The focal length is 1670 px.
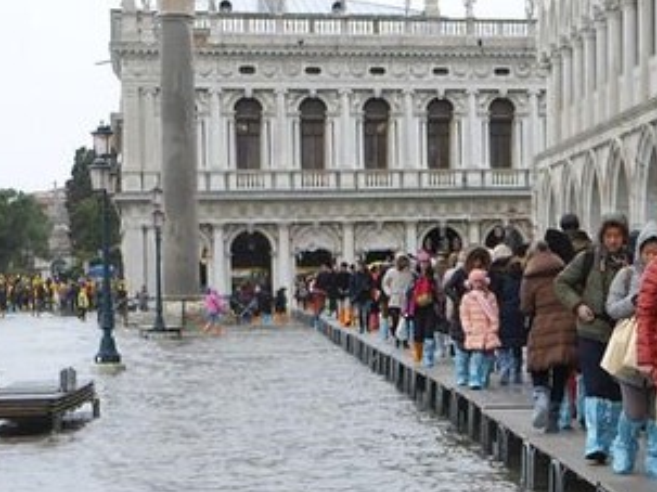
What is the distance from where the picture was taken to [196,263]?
46.3m

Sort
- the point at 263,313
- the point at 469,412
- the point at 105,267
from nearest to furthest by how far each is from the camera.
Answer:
the point at 469,412 → the point at 105,267 → the point at 263,313

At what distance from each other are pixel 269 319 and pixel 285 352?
21.1 metres

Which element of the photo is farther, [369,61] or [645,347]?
[369,61]

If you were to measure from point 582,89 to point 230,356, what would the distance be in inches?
413

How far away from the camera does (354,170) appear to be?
2632 inches

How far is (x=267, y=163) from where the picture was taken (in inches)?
2641

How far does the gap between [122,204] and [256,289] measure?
417 inches

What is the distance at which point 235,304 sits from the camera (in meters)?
56.8

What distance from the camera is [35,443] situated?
58.6ft

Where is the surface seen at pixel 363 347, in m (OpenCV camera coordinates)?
(0.65, 1.92, 31.61)

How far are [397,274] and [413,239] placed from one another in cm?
3786

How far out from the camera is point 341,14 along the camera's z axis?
70107mm

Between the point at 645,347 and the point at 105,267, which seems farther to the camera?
the point at 105,267

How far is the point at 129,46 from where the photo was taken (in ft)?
219

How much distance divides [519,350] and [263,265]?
47.8m

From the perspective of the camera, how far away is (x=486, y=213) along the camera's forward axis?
67.7m

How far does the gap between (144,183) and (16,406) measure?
4839cm

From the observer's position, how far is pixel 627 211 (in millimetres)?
32730

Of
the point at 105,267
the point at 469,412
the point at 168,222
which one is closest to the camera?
the point at 469,412

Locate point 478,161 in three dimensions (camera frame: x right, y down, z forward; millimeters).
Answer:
(6104, -3468, 68228)

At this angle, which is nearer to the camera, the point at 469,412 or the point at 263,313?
the point at 469,412

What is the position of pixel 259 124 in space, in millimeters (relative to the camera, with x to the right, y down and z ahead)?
(-2721, -4830, 67563)
